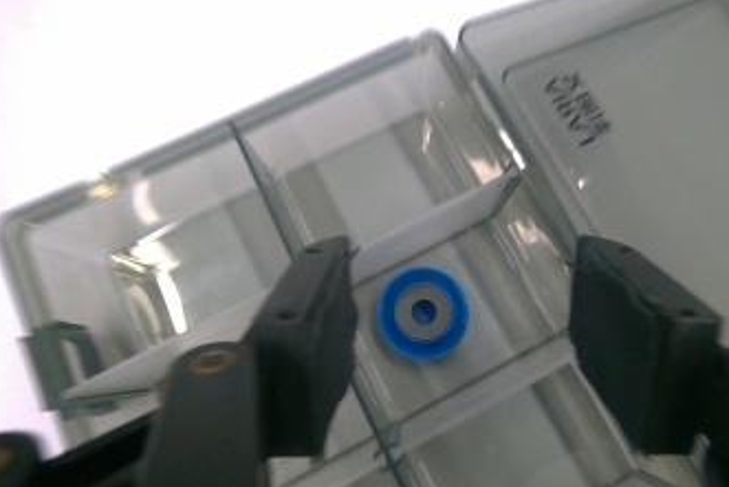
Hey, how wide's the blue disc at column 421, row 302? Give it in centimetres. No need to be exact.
Roughly 3 centimetres.
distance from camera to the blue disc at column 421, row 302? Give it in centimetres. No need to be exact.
Close to 16 centimetres.
